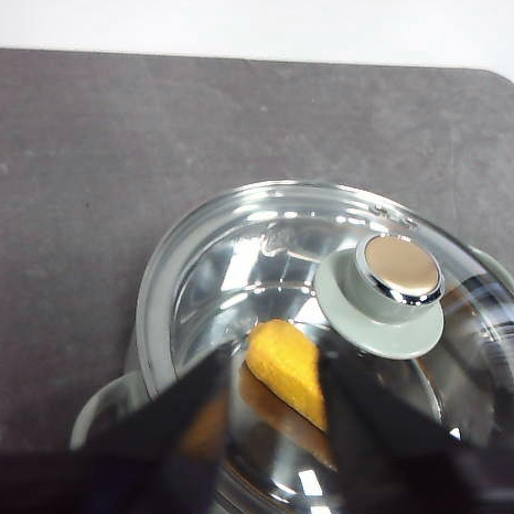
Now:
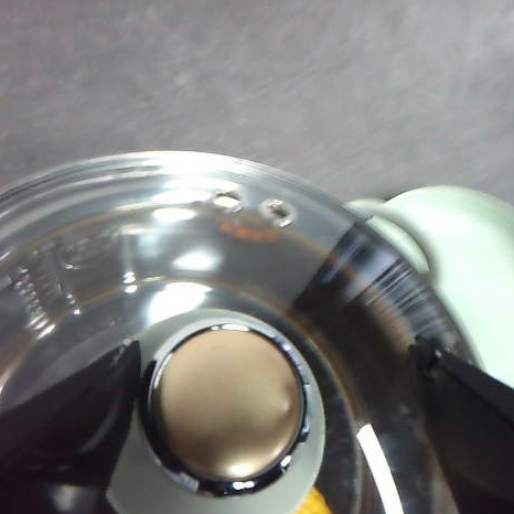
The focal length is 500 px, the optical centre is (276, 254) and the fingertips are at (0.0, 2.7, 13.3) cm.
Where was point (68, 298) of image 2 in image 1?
[256, 278]
